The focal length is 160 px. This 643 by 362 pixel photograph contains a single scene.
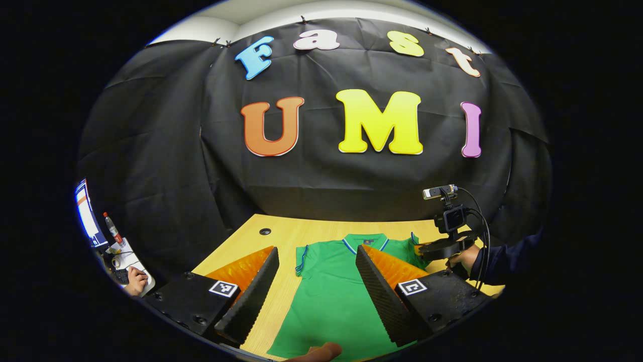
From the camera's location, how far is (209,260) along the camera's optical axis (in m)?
0.384

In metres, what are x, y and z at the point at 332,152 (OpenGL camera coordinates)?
(0.046, 0.134, -0.601)

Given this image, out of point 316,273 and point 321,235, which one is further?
point 321,235

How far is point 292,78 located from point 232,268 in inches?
30.07

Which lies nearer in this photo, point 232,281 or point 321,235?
point 232,281

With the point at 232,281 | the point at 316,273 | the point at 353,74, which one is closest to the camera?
the point at 232,281

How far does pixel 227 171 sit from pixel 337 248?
2.045ft

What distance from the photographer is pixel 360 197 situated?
629mm

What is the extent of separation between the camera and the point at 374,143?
0.556 metres

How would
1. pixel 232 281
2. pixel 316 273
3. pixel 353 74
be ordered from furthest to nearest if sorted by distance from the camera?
pixel 353 74 → pixel 316 273 → pixel 232 281

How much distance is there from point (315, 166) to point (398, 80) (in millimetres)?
559

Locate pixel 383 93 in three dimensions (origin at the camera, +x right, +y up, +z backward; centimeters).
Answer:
(24.8, 40.3, -50.4)

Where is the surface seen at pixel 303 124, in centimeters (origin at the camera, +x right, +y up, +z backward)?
(-6.9, 26.3, -59.9)

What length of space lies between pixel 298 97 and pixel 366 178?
1.567 feet

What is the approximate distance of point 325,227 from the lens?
64.0 cm

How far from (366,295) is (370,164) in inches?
19.63

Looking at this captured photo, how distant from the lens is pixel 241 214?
75.1cm

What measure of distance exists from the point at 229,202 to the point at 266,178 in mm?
281

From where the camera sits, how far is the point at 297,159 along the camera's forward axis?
24.97 inches

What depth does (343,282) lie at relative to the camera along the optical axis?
347 millimetres

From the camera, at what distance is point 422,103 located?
1.541 feet

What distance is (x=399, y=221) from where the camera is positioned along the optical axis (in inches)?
24.98

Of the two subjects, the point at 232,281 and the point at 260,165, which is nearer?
the point at 232,281
